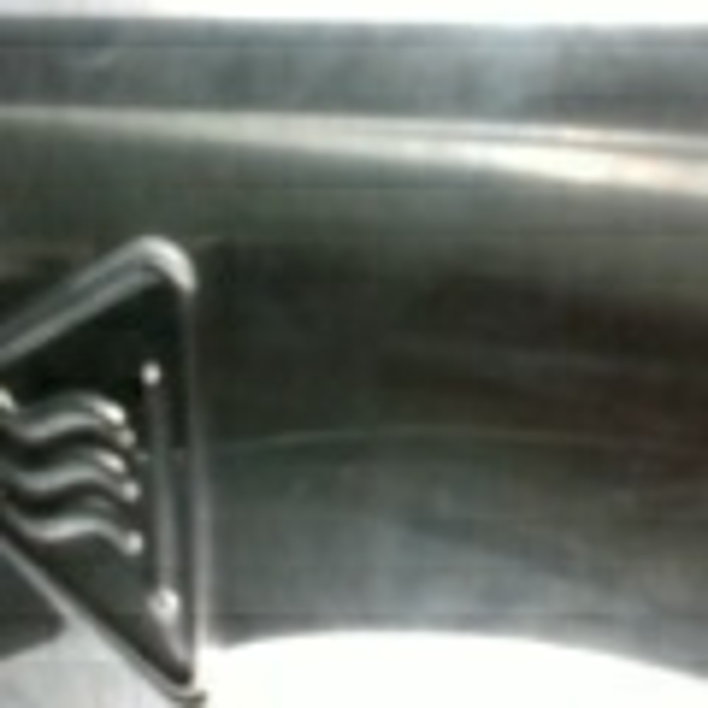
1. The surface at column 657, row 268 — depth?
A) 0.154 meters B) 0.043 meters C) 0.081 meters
B)
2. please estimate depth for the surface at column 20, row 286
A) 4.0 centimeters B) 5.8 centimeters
B)
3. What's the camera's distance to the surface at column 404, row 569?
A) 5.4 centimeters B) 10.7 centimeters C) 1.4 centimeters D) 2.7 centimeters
A)
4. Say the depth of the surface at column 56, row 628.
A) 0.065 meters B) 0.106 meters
A)
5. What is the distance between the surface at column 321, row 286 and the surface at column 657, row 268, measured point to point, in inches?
0.7 inches
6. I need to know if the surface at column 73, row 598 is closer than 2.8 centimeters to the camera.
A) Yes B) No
B)
